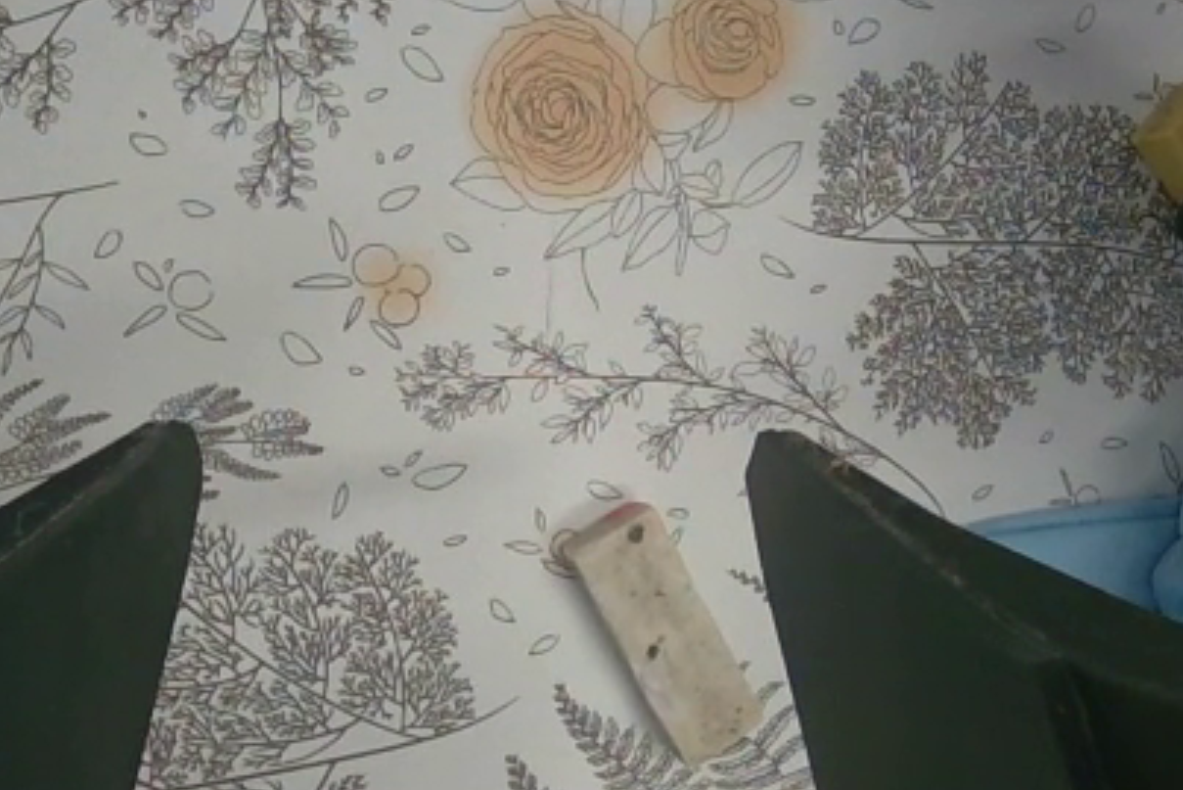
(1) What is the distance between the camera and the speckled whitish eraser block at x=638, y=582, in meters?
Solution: Around 0.237 meters
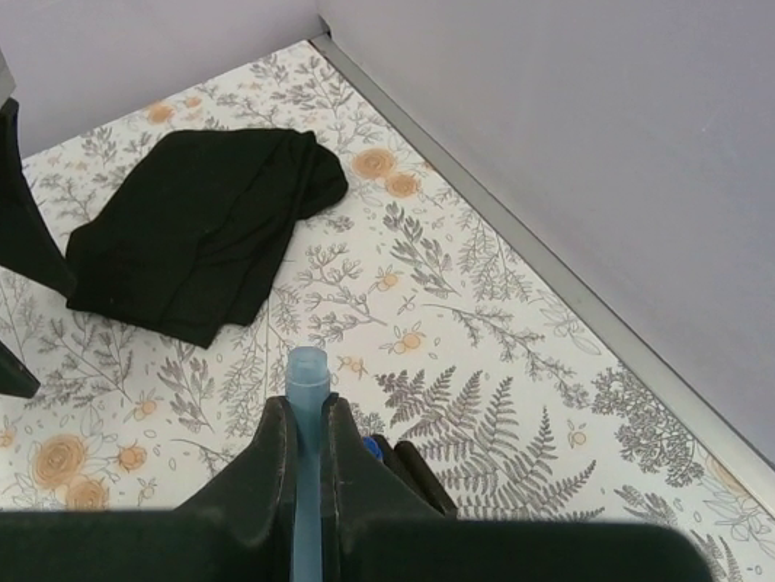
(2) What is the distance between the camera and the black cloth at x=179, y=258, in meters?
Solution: Around 0.463 meters
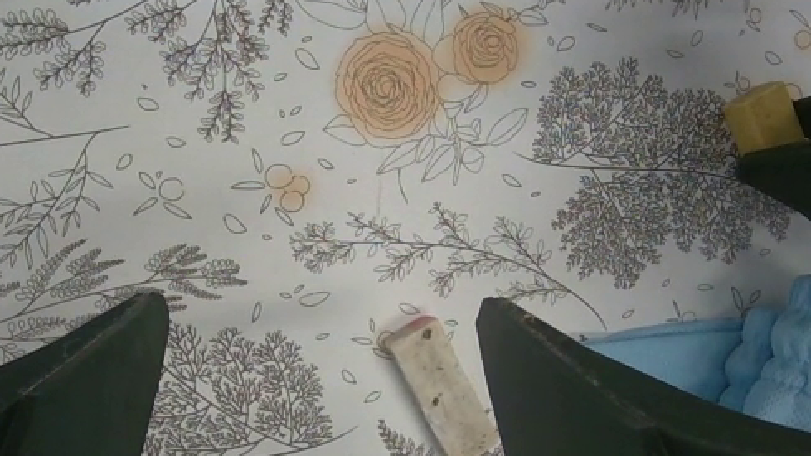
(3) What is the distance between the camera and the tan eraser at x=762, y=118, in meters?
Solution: Around 0.256 meters
